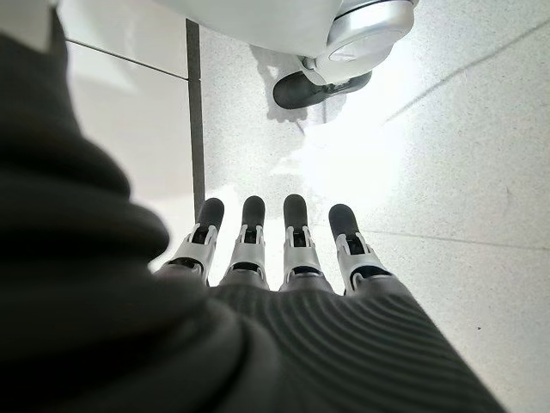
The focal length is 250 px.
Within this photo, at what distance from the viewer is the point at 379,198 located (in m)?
0.560

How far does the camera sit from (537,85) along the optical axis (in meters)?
0.426

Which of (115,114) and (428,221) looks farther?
(428,221)

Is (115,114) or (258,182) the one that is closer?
(115,114)

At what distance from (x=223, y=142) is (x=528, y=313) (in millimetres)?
773

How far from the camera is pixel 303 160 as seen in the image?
577mm

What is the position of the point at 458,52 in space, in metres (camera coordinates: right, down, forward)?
(0.365, -0.276, 0.451)

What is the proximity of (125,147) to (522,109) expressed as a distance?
66.8 cm

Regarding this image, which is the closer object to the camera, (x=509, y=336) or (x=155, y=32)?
(x=155, y=32)

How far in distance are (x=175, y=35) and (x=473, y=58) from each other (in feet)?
1.708

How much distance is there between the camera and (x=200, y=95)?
0.572 meters

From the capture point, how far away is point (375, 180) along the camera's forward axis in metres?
0.551

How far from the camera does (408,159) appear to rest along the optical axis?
20.63 inches

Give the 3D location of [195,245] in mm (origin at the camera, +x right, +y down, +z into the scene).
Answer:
(-25, 17, 112)

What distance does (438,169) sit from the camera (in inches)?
20.27

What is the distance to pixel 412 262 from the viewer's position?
22.85 inches

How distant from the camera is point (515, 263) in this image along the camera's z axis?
51.9 centimetres

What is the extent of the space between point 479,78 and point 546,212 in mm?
288

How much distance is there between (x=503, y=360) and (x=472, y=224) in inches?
13.86

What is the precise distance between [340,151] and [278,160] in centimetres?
13.7

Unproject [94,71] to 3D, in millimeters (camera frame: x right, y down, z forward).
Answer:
(-185, -158, 298)
